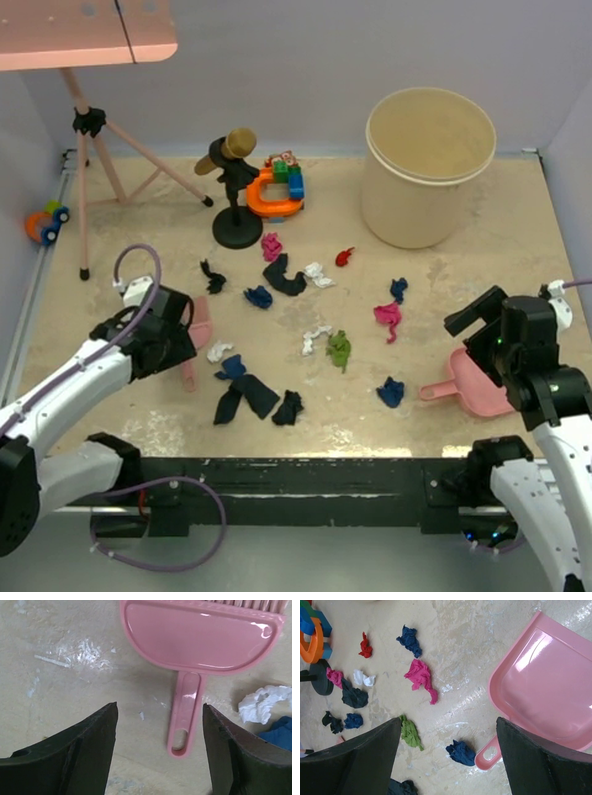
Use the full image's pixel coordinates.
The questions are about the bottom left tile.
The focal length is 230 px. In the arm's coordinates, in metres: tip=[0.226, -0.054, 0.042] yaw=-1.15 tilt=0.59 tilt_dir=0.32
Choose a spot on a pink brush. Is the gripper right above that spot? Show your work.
Pink brush: at (201, 632)
Where the gripper would land: (158, 689)
Offset right in the image ≈ 0.033 m
Offset up in the image ≈ 0.045 m
Image right, in the arm's axes = (cos(yaw), sin(yaw)) = (cos(-1.15), sin(-1.15)) = (0.408, -0.913)
Image up, in the arm's axes = (-sin(yaw), cos(yaw)) = (0.913, 0.408)
Move = offset right · image right + offset up · image up = 0.033 · (0.408, -0.913) + 0.045 · (0.913, 0.408) = (0.055, -0.012) m
Goal = tip + move = (0.226, -0.054) + (0.055, -0.012) = (0.281, -0.066) m
Length of the move = √(0.055² + (-0.012)²) = 0.056 m
Lined up (within 0.02 m)? 0.056 ≥ 0.02, so no
